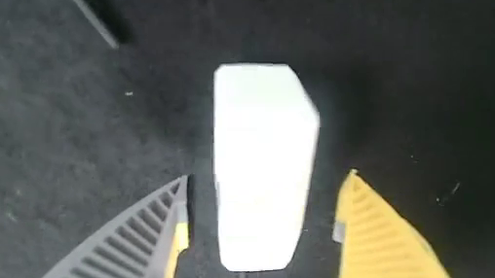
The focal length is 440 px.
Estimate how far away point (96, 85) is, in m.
0.128
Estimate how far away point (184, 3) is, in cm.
11.9
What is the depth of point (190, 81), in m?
0.127
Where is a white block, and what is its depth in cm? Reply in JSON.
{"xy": [266, 127], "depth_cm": 10.0}
